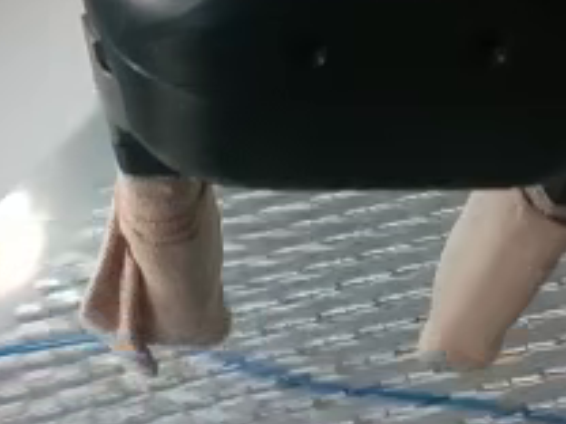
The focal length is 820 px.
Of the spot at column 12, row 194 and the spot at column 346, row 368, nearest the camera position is the spot at column 346, row 368.
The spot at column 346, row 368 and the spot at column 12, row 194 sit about 9 in from each other.
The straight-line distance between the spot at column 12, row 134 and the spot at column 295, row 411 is 10 in.
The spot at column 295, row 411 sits 14 in from the camera.
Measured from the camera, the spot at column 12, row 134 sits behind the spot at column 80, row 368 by 4 in.
